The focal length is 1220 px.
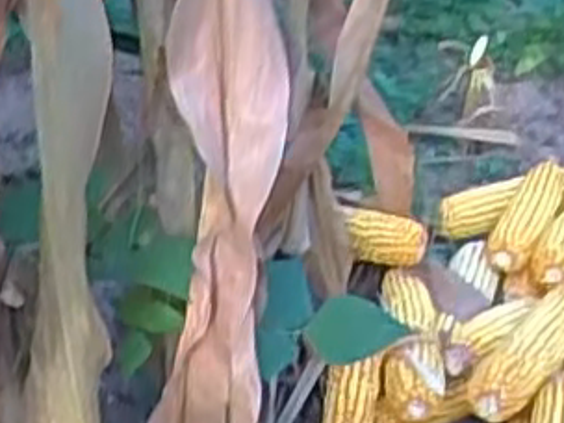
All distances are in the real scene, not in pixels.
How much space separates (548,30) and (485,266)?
0.720 meters

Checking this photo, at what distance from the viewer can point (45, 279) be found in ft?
2.340

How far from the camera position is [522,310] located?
134.7 centimetres

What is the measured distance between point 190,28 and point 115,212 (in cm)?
20.7

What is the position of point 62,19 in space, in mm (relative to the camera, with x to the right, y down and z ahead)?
(-112, -97, 621)

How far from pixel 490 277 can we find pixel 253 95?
65.3 centimetres

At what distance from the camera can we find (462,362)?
1.272 metres

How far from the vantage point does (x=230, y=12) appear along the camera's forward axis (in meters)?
0.838

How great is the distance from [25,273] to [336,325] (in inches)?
13.33

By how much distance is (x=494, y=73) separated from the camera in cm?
186.2

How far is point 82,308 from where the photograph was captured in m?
0.698

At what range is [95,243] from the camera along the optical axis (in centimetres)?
89.2

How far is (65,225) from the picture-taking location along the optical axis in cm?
69.5

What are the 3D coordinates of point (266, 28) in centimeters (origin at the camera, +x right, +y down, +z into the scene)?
(-1.2, -12.6, 86.7)

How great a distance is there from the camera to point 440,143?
1727 millimetres

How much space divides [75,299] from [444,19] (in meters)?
1.451

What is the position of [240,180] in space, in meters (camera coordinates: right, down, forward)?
(-0.029, -0.020, 0.830)
